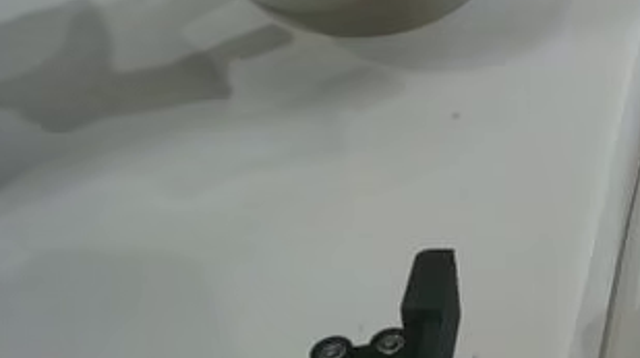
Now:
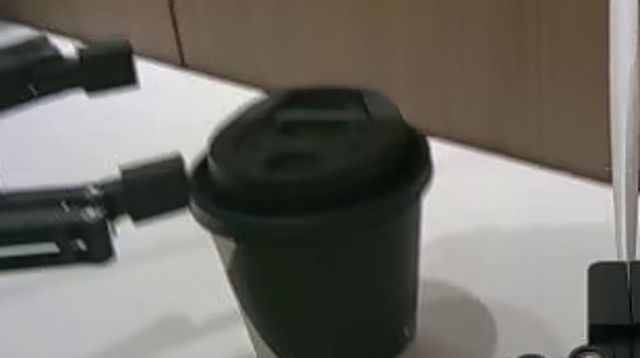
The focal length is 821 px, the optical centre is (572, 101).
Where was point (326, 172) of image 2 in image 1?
out of view
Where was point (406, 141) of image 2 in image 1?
out of view
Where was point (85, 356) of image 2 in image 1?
out of view
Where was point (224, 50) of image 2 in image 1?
out of view
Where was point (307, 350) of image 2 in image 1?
out of view
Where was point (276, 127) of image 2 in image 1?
out of view
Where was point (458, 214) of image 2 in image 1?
out of view
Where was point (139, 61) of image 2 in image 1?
out of view
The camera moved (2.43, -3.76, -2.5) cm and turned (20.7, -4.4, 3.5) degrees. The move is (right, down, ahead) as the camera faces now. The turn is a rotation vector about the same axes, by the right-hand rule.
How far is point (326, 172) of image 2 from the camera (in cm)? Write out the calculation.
In image 1: out of view, so can't triangulate
Estimated depth: about 27.8 cm
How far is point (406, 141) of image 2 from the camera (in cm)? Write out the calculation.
In image 1: out of view, so can't triangulate
Estimated depth: about 30.8 cm
